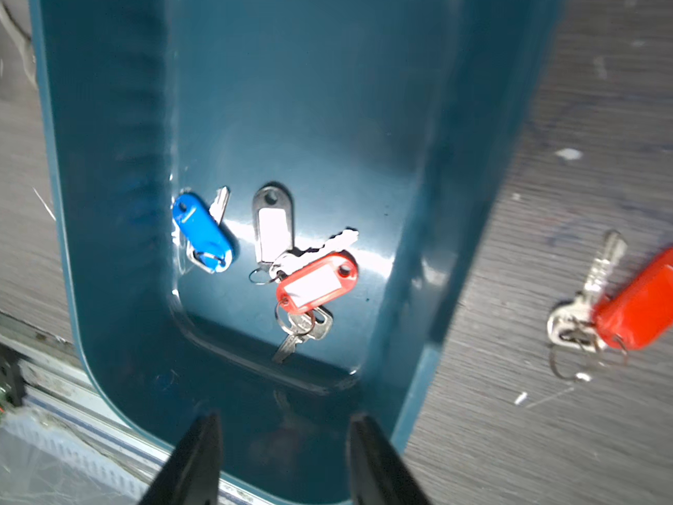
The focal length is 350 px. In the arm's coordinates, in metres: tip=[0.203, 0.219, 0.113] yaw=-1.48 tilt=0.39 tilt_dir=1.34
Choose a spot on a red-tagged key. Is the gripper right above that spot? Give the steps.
Red-tagged key: at (320, 282)
Where the gripper would land: (367, 271)
Gap right in the image ≈ -0.024 m
Gap up in the image ≈ -0.008 m
Image right, in the arm's axes = (cos(yaw), sin(yaw)) = (cos(-1.48), sin(-1.48)) = (0.091, -0.996)
Image up, in the arm's axes = (-sin(yaw), cos(yaw)) = (0.996, 0.091)
Move = gap right * image right + gap up * image up = -0.024 * (0.091, -0.996) + (-0.008) * (0.996, 0.091) = (-0.010, 0.023) m
Goal = tip + move = (0.203, 0.219) + (-0.010, 0.023) = (0.193, 0.242) m
Distance to move = sqrt((-0.010)^2 + 0.023^2) = 0.025 m
Lined up (within 0.02 m)? 0.025 >= 0.02, so no
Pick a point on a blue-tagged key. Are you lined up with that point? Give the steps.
Blue-tagged key: at (210, 249)
Where the gripper would land: (367, 271)
Gap right in the image ≈ -0.090 m
Gap up in the image ≈ 0.001 m
Image right, in the arm's axes = (cos(yaw), sin(yaw)) = (cos(-1.48), sin(-1.48)) = (0.091, -0.996)
Image up, in the arm's axes = (-sin(yaw), cos(yaw)) = (0.996, 0.091)
Move = gap right * image right + gap up * image up = -0.090 * (0.091, -0.996) + 0.001 * (0.996, 0.091) = (-0.007, 0.090) m
Goal = tip + move = (0.203, 0.219) + (-0.007, 0.090) = (0.196, 0.309) m
Distance to move = sqrt((-0.007)^2 + 0.090^2) = 0.090 m
Lined up (within 0.02 m)? 0.090 >= 0.02, so no
